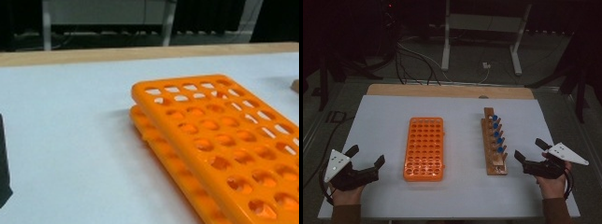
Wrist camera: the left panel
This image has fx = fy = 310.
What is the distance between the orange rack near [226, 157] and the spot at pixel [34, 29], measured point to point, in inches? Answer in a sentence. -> I get 84.4 in.
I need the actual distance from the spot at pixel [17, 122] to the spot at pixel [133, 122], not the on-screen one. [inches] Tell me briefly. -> Roughly 4.8 in.
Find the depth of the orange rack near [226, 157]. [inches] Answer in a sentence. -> I'd estimate 9.4 in.
